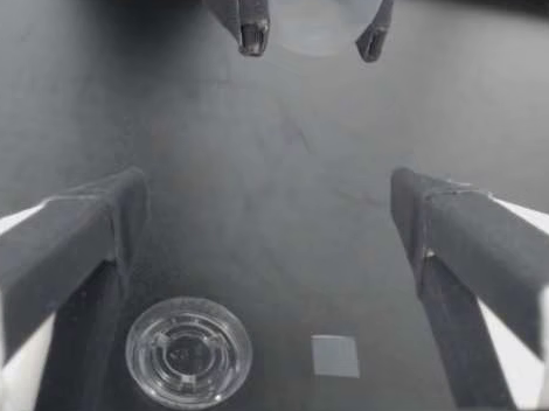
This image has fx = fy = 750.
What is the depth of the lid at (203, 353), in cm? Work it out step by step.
Real size ≈ 4.9 cm
Endpoints: (125, 353), (252, 353)
Apparent size = 252 - 125 = 127 px
Distance from the camera = focal length · real size / apparent size = 750 · 4.9 / 127 = 28.9 cm
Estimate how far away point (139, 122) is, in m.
0.374
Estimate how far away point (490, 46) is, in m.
0.504
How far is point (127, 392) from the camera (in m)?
0.271
